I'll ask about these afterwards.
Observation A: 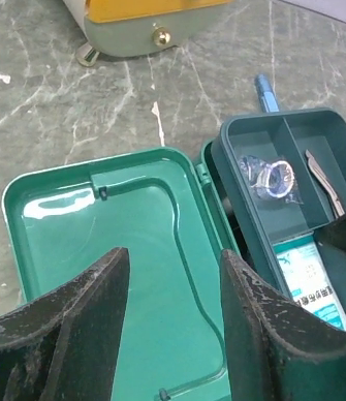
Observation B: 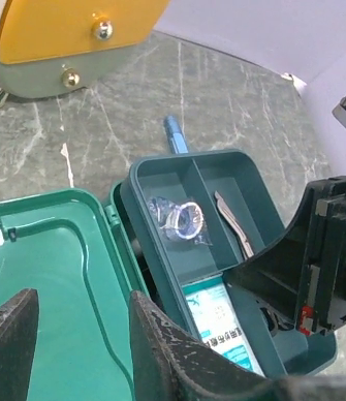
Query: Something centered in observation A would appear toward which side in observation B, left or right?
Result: Left.
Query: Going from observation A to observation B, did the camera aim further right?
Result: Yes.
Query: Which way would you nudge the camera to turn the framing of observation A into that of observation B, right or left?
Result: Right.
